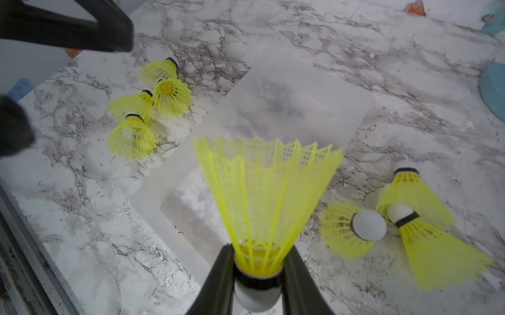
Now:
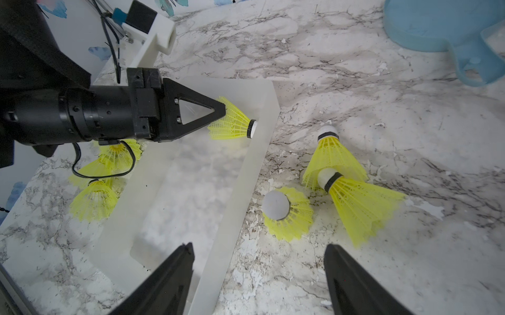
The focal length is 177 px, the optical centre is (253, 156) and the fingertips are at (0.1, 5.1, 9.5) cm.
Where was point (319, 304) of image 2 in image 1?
out of view
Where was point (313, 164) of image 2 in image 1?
[391, 194]
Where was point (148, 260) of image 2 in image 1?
[180, 221]
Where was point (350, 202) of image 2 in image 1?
[431, 247]
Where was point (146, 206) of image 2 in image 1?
[189, 166]
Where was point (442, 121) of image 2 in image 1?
out of view
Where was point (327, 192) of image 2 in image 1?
[397, 226]
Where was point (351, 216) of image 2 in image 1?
[428, 260]
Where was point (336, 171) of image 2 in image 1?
[414, 210]
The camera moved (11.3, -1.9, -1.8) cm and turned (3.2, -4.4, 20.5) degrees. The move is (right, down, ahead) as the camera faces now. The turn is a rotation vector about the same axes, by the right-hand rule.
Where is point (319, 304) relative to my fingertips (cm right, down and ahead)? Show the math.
In image 1: out of view, so can't triangulate
Depth ≈ 18.3 cm
Right of the camera ≈ 6.8 cm
Down from the camera ≈ 14.4 cm
From the fingertips = (right, down, depth) − fingertips = (6.8, 14.4, 18.3) − (0.1, 5.1, 9.5) = (6.7, 9.3, 8.8) cm
If I closed now, would that point be between the fingertips? no
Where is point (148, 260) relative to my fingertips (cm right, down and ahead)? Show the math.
In image 1: (180, 221)
Lens distortion: small
Without the rotation = (180, 221) rotated by (-3.2, 4.4, -20.5) degrees = (222, 250)
Parallax in x = 222 − 148 = 74 px
Pixels from centre = 222 − 253 = -31 px
Depth = (focal length × move right − pixels from centre × move ahead) / parallax = (177 × 11.3 − (-31) × (-1.8)) / 74 = (2000.1 − 55.8) / 74 = 1944.3 / 74 = 26.3 cm
Right of the camera ≈ -15.8 cm
Down from the camera ≈ 14.5 cm
From the fingertips = (right, down, depth) − fingertips = (-15.8, 14.5, 26.3) − (0.1, 5.1, 9.5) = (-15.9, 9.4, 16.8) cm
If I closed now, would that point be between the fingertips? no
